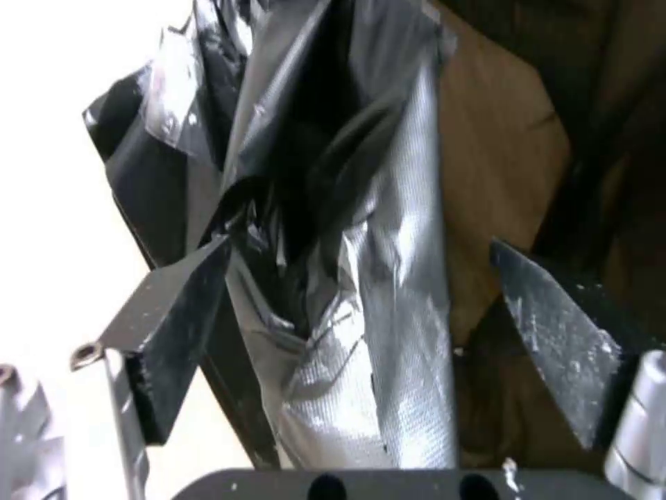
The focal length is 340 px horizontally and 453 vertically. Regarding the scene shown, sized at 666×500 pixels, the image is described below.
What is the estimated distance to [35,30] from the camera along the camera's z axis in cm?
24.4

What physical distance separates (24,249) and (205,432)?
212 mm

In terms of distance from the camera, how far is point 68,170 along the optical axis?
26.9 centimetres

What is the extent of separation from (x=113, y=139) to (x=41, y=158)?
0.167 ft

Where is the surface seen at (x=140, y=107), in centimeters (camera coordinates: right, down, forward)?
(-15.5, -8.8, 27.2)

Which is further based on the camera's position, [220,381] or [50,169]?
[220,381]

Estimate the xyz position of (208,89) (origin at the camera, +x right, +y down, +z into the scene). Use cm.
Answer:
(-9.5, -9.5, 26.0)

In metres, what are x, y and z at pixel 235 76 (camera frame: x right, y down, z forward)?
(-0.076, -0.104, 0.265)

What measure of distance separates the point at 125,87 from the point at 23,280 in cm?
14.3

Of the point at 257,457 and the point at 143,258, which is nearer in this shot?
the point at 143,258

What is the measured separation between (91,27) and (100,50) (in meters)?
0.013

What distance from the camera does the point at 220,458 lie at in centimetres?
38.8

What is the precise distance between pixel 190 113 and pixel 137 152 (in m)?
0.059

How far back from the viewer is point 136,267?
1.005 ft

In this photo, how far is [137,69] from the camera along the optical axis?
0.274 metres

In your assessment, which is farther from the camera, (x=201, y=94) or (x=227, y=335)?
(x=227, y=335)

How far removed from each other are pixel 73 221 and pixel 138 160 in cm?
7.0

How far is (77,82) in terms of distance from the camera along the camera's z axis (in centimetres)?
26.0

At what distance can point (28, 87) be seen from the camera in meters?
0.248

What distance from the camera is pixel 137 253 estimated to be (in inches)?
11.97

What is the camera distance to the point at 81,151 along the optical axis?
0.886 ft
